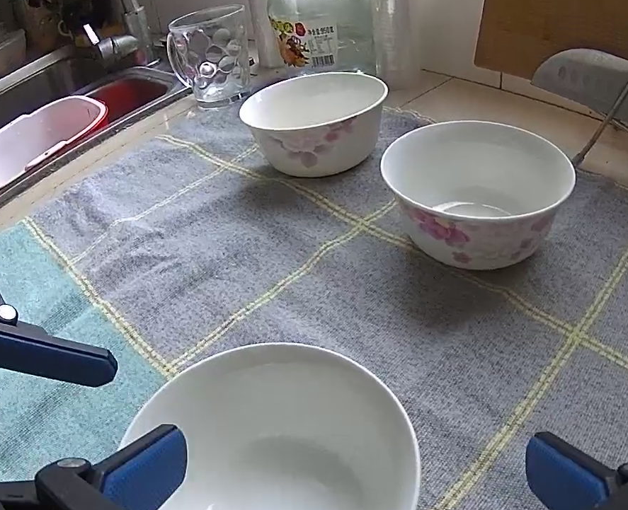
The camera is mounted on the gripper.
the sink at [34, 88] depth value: 95.8 centimeters
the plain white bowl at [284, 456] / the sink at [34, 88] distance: 106.5 centimeters
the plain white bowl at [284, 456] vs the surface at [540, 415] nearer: The plain white bowl at [284, 456]
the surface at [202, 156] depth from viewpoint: 45.1 centimeters
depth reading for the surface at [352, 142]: 36.3 centimeters
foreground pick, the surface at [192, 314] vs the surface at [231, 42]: The surface at [192, 314]
